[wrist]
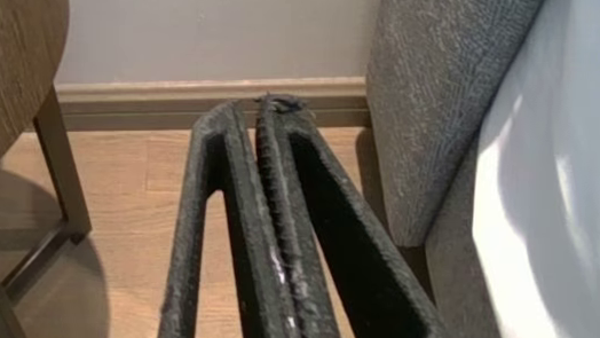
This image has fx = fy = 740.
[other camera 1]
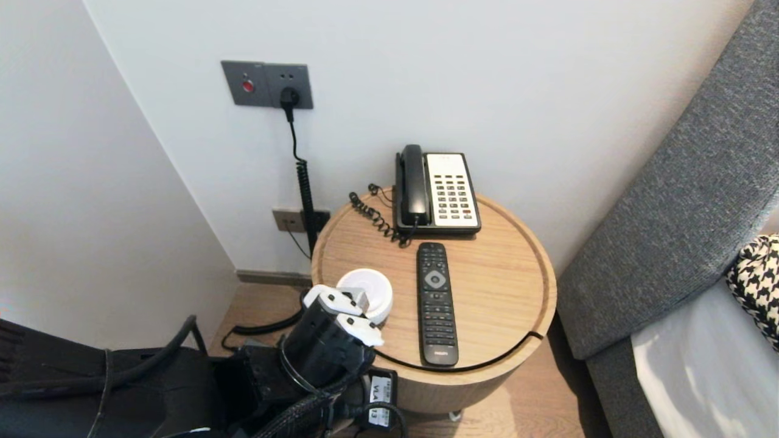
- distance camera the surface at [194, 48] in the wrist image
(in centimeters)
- Roughly 99.4 cm.
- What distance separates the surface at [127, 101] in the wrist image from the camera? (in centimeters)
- Roughly 105.2 cm.
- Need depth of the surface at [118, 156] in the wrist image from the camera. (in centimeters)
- Roughly 107.3 cm.
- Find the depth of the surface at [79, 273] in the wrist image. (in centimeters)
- Roughly 95.1 cm.
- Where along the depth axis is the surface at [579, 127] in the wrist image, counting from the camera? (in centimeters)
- Roughly 49.8 cm.
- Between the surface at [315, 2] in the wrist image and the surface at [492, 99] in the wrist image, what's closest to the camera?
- The surface at [492, 99] in the wrist image.
